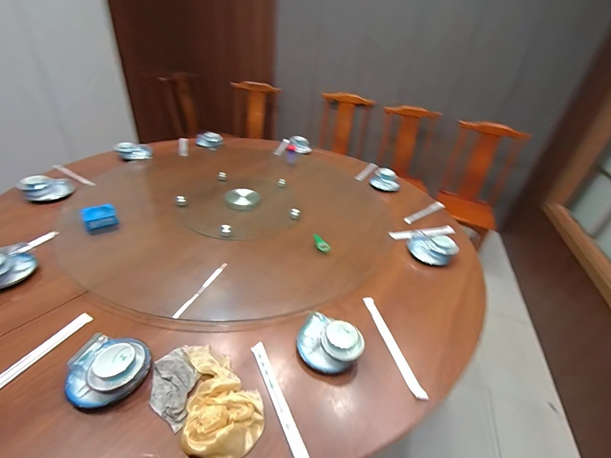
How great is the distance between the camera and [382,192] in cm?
160.1

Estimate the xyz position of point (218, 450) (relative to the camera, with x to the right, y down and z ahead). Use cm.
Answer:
(-16.3, 41.7, 55.2)

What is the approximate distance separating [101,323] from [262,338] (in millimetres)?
429

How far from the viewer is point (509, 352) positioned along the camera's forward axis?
1.65m

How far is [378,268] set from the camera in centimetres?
106.0

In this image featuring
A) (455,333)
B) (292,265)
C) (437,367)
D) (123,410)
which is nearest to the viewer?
(123,410)

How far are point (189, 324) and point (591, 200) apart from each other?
2.48 m

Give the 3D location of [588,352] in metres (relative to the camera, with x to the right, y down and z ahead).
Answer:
(1.345, 0.588, 1.399)

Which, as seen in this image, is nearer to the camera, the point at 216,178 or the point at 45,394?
the point at 45,394

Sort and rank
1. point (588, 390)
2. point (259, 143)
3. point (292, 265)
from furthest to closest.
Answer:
point (259, 143) > point (588, 390) > point (292, 265)

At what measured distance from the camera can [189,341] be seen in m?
0.76

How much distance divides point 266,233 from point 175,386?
2.087 ft

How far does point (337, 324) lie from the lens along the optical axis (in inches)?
29.10

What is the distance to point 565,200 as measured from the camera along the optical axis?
7.061 ft

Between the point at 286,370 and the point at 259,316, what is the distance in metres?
0.19

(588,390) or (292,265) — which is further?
(588,390)

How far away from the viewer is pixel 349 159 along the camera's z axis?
2.06 metres

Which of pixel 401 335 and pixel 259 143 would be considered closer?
pixel 401 335

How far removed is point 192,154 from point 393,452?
178.6 centimetres

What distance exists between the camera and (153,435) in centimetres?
57.7

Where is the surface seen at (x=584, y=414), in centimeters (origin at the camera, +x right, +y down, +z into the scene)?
(126.7, 84.3, 133.7)

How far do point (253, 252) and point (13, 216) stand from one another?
97.0cm

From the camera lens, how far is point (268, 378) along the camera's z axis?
68.8 cm
